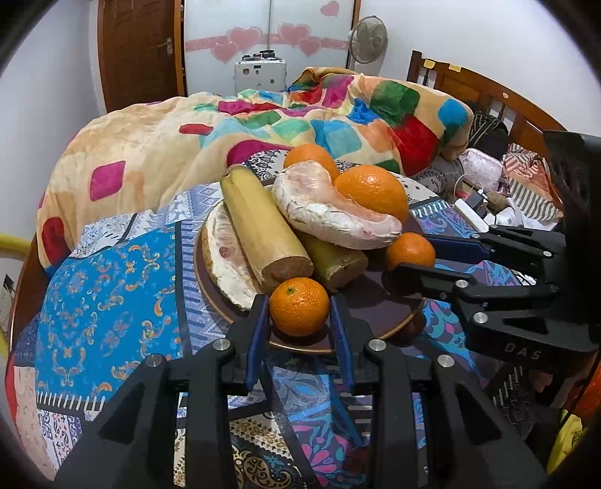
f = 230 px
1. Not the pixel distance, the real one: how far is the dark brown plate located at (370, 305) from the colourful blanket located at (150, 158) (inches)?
about 17.5 in
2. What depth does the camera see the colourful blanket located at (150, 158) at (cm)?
about 35.3 cm
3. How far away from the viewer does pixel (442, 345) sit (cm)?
about 13.4 cm
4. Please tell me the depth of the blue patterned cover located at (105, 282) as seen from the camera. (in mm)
about 156 mm
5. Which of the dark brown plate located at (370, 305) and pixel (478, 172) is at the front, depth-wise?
the dark brown plate located at (370, 305)
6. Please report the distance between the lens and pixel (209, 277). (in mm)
about 148 mm
